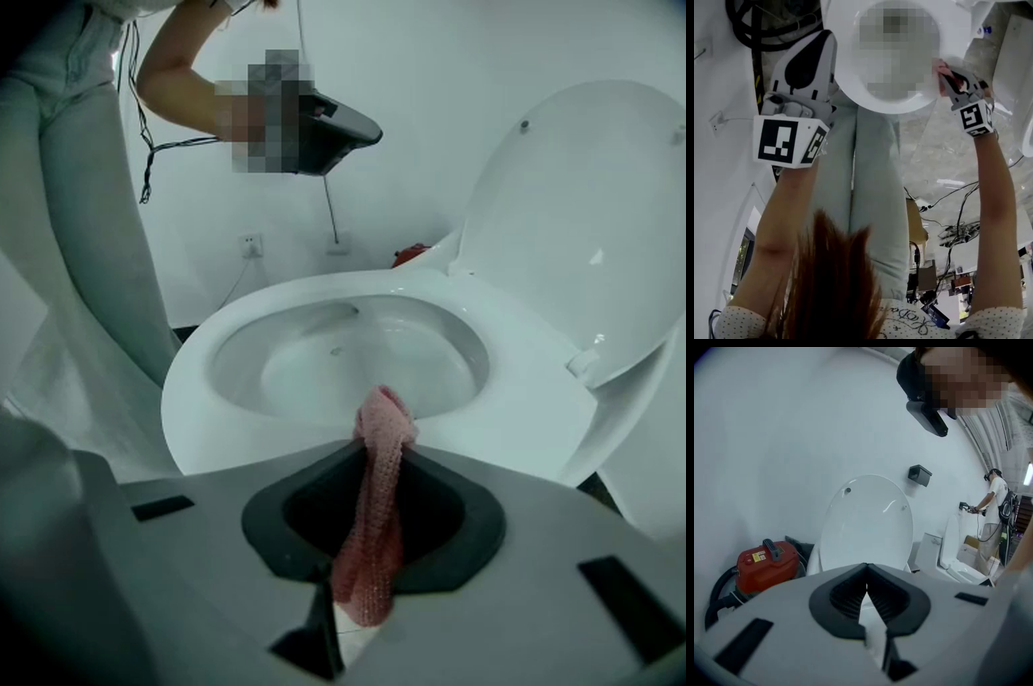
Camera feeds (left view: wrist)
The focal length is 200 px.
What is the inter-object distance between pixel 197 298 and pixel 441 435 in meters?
1.090

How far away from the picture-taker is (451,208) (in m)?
0.726

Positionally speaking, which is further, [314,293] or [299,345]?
[299,345]

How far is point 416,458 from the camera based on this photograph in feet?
0.258

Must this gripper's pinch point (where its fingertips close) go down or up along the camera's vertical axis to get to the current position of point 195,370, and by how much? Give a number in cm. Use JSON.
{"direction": "up", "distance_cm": 2.6}

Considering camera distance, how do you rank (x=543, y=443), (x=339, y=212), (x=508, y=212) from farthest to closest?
(x=339, y=212), (x=508, y=212), (x=543, y=443)

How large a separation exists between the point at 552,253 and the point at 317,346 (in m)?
0.403

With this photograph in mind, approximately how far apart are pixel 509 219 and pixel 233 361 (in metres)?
0.467

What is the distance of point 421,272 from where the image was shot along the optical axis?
1.160 feet

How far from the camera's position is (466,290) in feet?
0.907

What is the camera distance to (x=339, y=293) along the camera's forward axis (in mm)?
310

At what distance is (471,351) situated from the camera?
0.844 feet

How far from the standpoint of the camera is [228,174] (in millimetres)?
608

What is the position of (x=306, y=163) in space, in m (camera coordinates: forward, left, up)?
(0.240, 0.063, 0.260)

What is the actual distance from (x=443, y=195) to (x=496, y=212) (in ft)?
2.072

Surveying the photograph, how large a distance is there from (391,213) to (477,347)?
0.752 m

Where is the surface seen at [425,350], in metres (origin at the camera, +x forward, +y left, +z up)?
(0.354, -0.152, -0.014)

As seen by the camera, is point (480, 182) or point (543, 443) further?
point (480, 182)

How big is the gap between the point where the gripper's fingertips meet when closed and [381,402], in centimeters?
2.2

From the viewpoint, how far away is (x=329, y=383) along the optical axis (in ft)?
1.166

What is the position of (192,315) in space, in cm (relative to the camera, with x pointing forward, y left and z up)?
(90.3, 74.3, 13.1)

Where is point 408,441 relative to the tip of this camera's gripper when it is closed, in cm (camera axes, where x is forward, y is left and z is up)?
(-1.2, -2.2, 0.1)

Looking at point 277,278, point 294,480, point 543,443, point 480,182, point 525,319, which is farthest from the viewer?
point 277,278

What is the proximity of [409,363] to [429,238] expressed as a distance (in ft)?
2.374

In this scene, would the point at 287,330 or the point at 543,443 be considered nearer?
the point at 543,443

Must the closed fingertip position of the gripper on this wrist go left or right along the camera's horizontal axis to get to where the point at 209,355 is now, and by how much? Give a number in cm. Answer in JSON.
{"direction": "left", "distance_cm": 15.4}

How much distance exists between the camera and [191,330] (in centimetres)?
93.2
